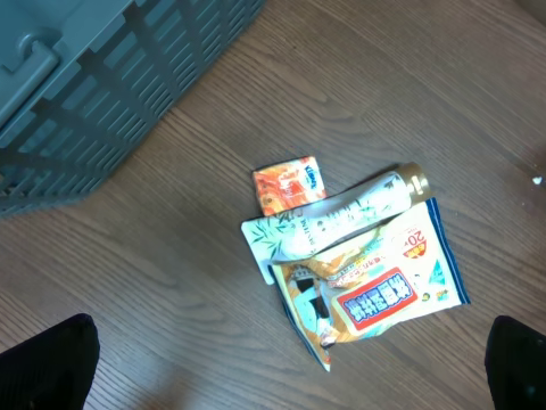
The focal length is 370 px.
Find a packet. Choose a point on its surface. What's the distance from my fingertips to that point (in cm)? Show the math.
Where the fingertips would meet: pixel (283, 337), depth ~ 9.5 cm
Packet: pixel (382, 279), depth ~ 41.7 cm
Forward = object depth - fingertip depth = 41.7 - 9.5 = 32.2 cm
Right of the fingertips ~ 10.8 cm
Down from the fingertips ~ 4.9 cm
Total distance = sqrt(forward**2 + right**2 + down**2) = sqrt(32.2**2 + 10.8**2 + 4.9**2) = 34.3 cm
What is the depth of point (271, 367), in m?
0.438
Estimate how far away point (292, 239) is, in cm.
41.0
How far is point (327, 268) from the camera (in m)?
0.424
